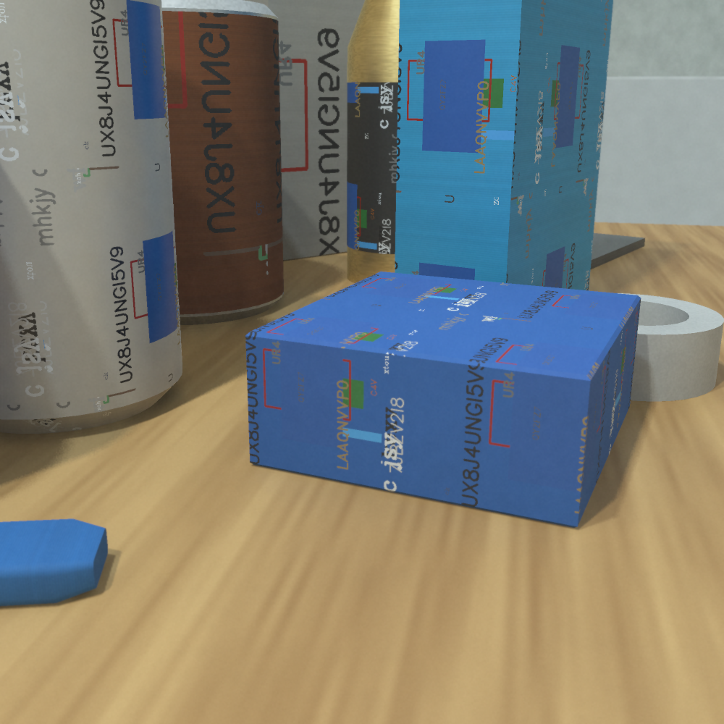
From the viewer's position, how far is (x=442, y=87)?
0.259 metres

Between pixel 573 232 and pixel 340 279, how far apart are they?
0.116 meters

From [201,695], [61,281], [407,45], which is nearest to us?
[201,695]

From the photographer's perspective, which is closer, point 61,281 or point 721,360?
point 61,281

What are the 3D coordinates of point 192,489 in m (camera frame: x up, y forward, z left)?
(-0.027, 0.184, 0.036)

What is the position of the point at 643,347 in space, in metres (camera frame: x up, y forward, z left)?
(0.004, 0.235, -0.076)

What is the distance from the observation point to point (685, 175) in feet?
5.273

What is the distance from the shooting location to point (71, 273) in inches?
7.86

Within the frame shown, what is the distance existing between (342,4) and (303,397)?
29.5cm

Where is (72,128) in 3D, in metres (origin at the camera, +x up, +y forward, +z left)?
(0.051, 0.192, 0.064)

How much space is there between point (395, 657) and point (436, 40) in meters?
0.188

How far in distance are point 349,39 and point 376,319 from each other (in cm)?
27.2

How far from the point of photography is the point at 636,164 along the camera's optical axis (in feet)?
5.388

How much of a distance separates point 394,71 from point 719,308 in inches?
6.28

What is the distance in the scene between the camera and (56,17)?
18.4 cm

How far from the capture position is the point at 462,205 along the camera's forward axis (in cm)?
26.5

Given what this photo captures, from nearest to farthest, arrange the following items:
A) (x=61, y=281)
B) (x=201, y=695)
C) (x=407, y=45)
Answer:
(x=201, y=695) → (x=61, y=281) → (x=407, y=45)

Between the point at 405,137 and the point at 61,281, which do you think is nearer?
the point at 61,281

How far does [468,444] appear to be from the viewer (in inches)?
6.80

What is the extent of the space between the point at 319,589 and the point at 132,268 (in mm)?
99

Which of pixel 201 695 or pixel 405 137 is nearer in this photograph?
pixel 201 695

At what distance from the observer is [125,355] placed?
21.3 cm

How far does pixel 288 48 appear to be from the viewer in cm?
40.6
